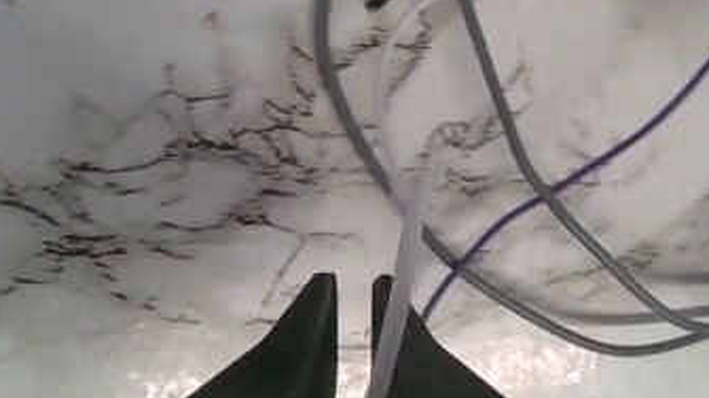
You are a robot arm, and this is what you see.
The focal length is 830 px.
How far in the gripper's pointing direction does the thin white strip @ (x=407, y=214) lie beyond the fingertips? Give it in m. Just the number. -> 0.028
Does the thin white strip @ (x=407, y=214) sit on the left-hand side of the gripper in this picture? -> No.
